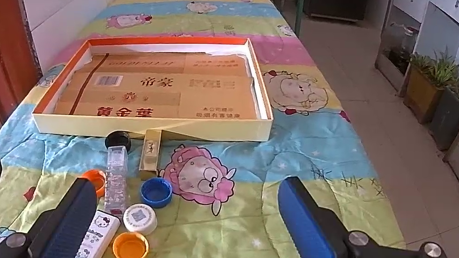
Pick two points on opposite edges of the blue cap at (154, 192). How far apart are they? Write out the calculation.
True span: about 3.2 cm
Edge pixels: (140, 192), (172, 192)
Span in the image = 172 - 140 = 32 px
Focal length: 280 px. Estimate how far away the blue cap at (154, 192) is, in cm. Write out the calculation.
Depth = focal length * true span / span in the image = 280 * 3.2 / 32 = 28.0 cm
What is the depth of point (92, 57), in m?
0.518
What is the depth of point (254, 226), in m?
0.241
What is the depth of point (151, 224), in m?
0.236
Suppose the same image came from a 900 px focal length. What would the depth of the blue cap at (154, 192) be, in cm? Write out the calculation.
Depth = focal length * true span / span in the image = 900 * 3.2 / 32 = 90.0 cm
